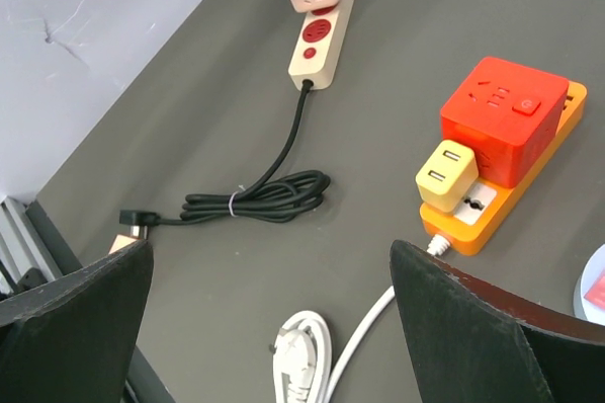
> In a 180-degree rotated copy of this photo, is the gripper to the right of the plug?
yes
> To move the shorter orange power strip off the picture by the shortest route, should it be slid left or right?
right
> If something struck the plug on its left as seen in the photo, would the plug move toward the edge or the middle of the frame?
the edge
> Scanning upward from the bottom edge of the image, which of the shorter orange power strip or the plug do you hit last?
the plug
